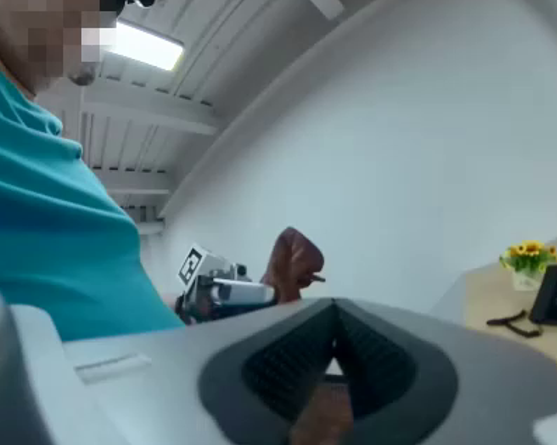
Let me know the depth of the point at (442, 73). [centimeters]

74.4 centimeters

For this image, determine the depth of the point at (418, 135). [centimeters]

90.3 centimeters

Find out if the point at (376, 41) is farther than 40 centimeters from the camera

yes

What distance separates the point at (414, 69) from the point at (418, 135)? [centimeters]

40.9 centimeters

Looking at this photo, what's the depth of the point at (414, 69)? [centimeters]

84.6 centimeters

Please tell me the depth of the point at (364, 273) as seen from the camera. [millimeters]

1233 millimeters

